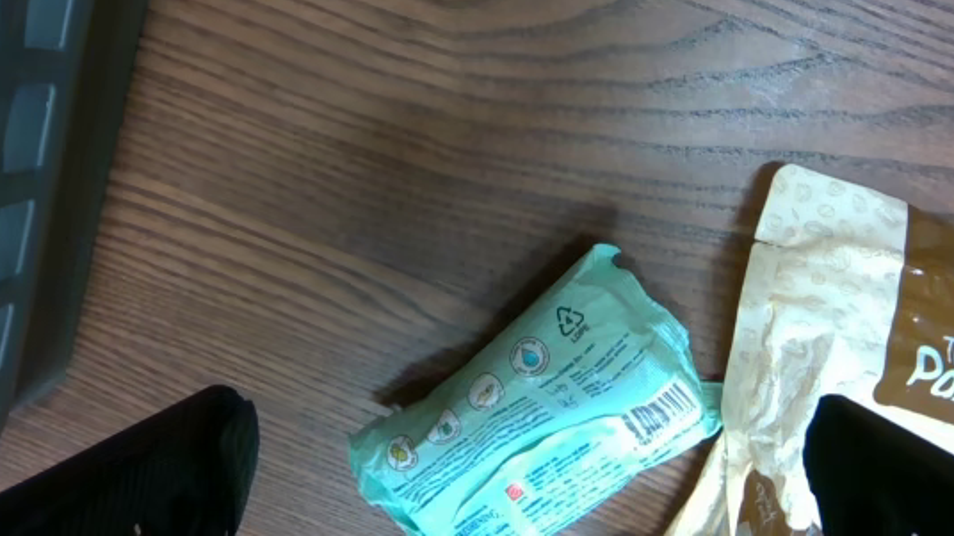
If the gripper and the barcode were listed in the camera's left-to-right order, would the barcode come last?
yes

Is the barcode lost if only the right half of the frame is kept?
no

